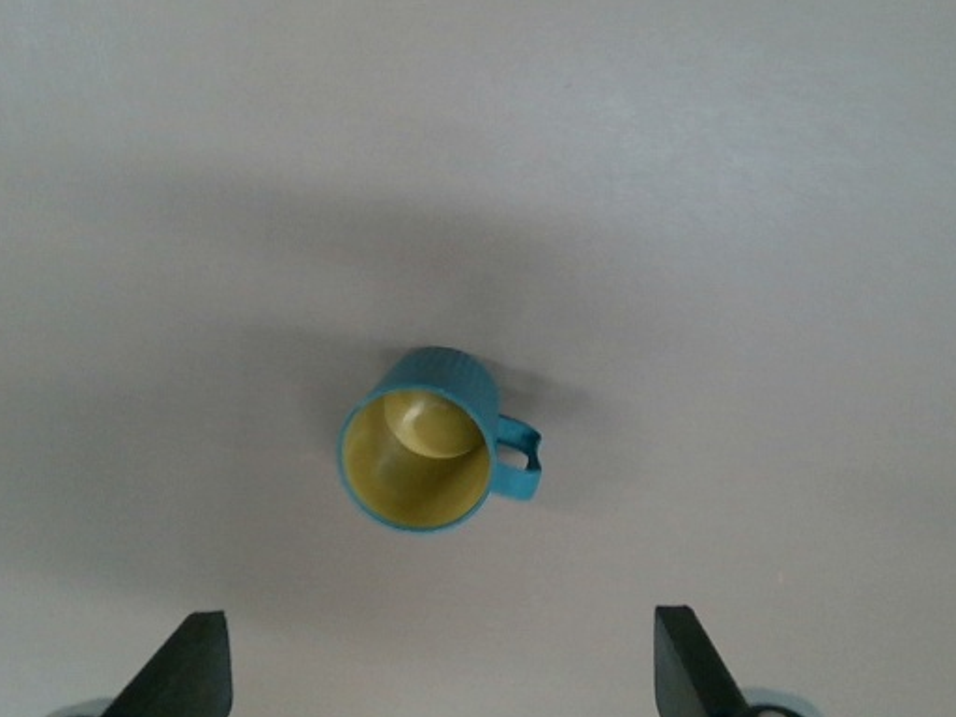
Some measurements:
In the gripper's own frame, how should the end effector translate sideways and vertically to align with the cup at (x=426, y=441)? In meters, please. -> 0.027 meters to the left, 0.028 meters down.
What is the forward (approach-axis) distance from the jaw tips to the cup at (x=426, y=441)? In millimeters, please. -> 295 millimeters.
